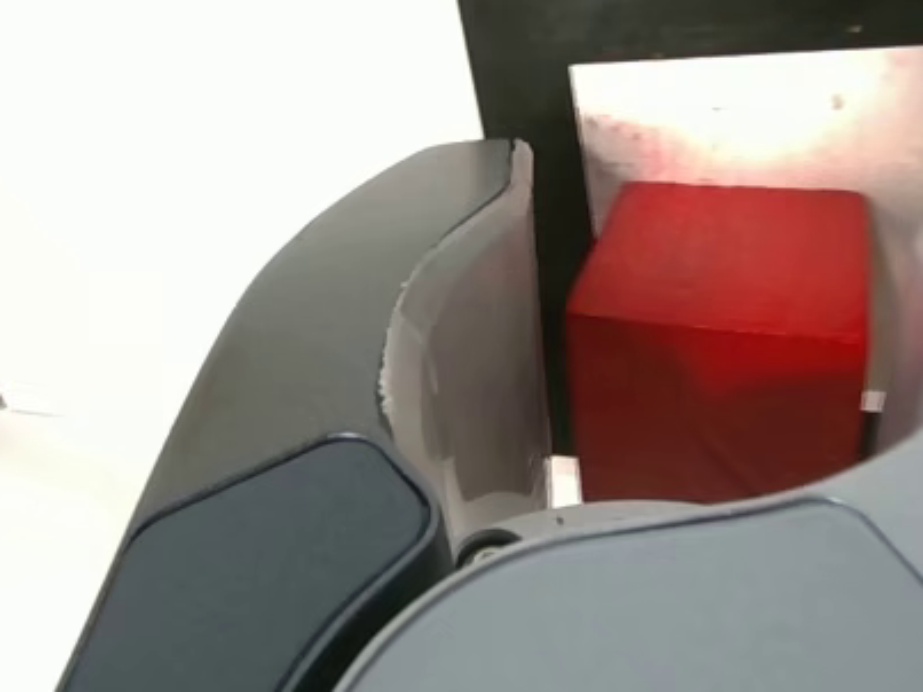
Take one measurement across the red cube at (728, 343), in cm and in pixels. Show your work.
True span ≈ 3.9 cm
Edges: (568, 338), (866, 348)
Span in pixels = √((866 − 568)² + (348 − 338)²) = 298 px
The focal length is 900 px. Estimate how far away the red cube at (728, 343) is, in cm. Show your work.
Depth = focal length × true span ÷ span in pixels = 900 × 3.9 ÷ 298 = 11.8 cm
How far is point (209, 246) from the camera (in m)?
0.194
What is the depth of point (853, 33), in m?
0.132
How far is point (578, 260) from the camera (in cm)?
16.7
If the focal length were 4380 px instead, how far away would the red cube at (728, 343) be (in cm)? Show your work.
Depth = focal length × true span ÷ span in pixels = 4380 × 3.9 ÷ 298 = 57.3 cm
